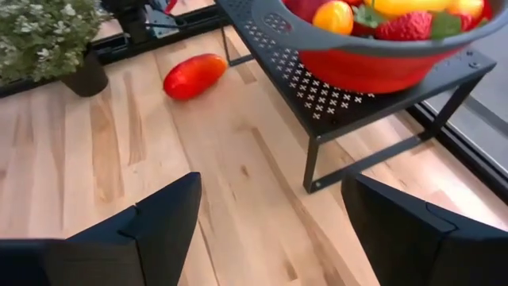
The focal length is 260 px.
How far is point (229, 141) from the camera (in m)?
0.41
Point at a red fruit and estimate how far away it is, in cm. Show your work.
Position in the image: (198, 71)
Edges: (168, 94), (219, 56)
Span in pixels = √((219 - 168)² + (94 - 56)²) = 64 px
Real span ≈ 11.4 cm
Distance = focal length · real span / span in pixels = 260 · 11.4 / 64 = 46.3 cm
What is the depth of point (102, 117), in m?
0.46
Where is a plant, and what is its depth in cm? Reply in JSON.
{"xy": [48, 27], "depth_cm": 36.0}
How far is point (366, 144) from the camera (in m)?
0.38
